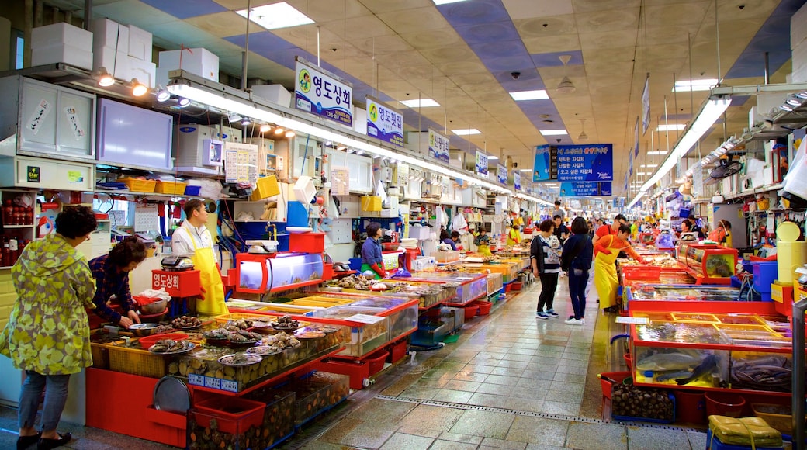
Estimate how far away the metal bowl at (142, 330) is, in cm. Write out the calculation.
Edge pixels: (128, 329), (160, 327)
Physical size ≈ 27.1 cm
Size in pixels = √((160 − 128)² + (329 − 327)²) = 32 px
Focal length ≈ 500 px
Depth = focal length × physical size ÷ size in pixels = 500 × 27.1 ÷ 32 = 423.4 cm
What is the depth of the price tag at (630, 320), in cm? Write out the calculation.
Edge pixels: (615, 319), (650, 321)
Physical size ≈ 31.8 cm
Size in pixels = √((650 − 615)² + (321 − 319)²) = 35 px
Depth = focal length × physical size ÷ size in pixels = 500 × 31.8 ÷ 35 = 454.3 cm
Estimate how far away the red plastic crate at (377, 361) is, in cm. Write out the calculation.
Edge pixels: (387, 350), (367, 377)
Physical size ≈ 37.7 cm
Size in pixels = √((387 − 367)² + (377 − 350)²) = 34 px
Depth = focal length × physical size ÷ size in pixels = 500 × 37.7 ÷ 34 = 554.4 cm
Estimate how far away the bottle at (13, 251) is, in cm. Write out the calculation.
Edge pixels: (14, 237), (12, 264)
Physical size ≈ 31.1 cm
Size in pixels = √((14 − 12)² + (264 − 237)²) = 27 px
Depth = focal length × physical size ÷ size in pixels = 500 × 31.1 ÷ 27 = 575.9 cm
